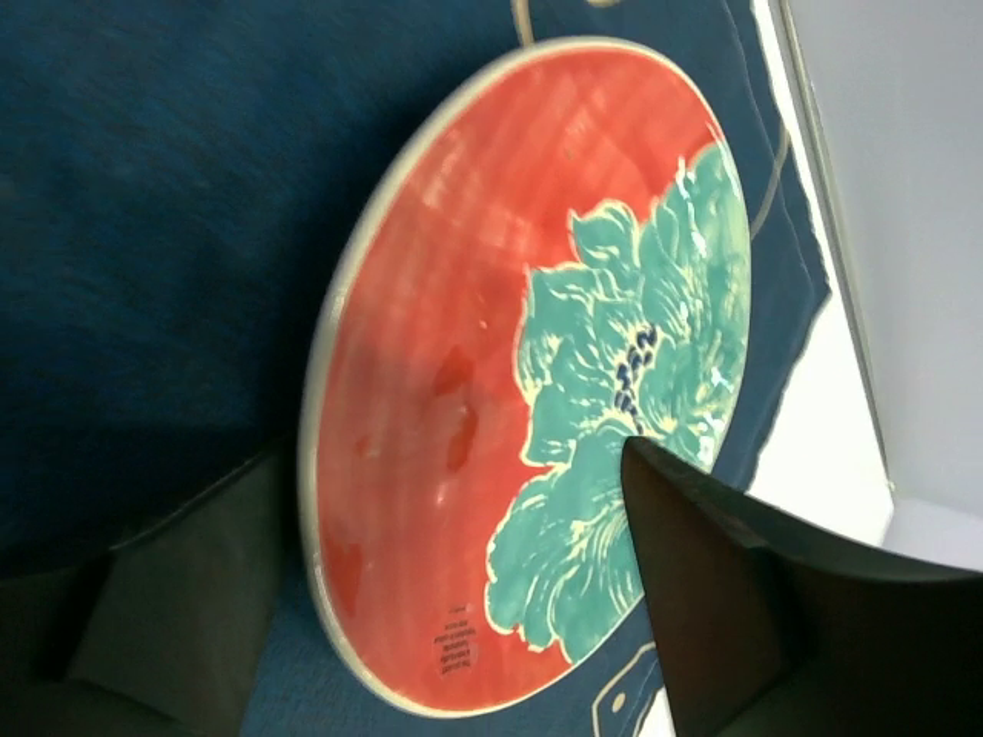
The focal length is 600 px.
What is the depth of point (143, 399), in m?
0.123
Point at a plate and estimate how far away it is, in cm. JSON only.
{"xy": [538, 306], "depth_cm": 19.1}
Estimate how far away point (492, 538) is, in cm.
20.0
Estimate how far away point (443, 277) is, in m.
0.153
